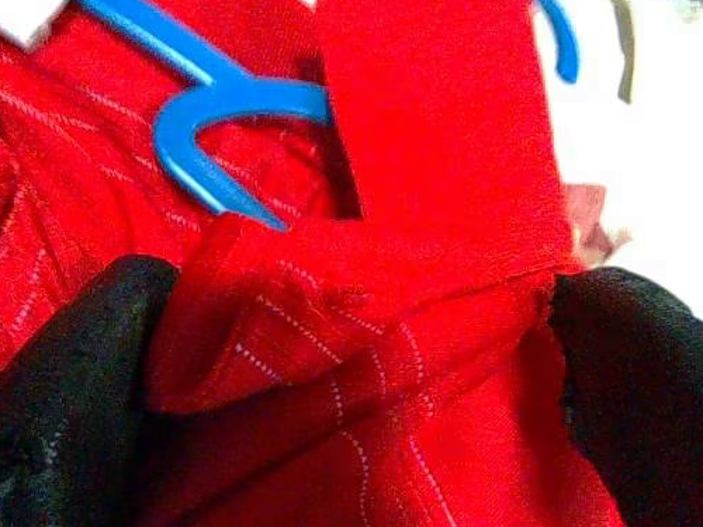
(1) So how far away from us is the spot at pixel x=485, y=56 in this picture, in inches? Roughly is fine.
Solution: 4 inches
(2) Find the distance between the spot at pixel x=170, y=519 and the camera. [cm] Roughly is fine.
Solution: 8 centimetres
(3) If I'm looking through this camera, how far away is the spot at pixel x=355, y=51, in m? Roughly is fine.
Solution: 0.11 metres
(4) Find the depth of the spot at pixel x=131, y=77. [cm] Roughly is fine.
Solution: 12 centimetres
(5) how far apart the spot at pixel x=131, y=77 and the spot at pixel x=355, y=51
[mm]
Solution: 47 millimetres
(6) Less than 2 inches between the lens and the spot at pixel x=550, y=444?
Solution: No
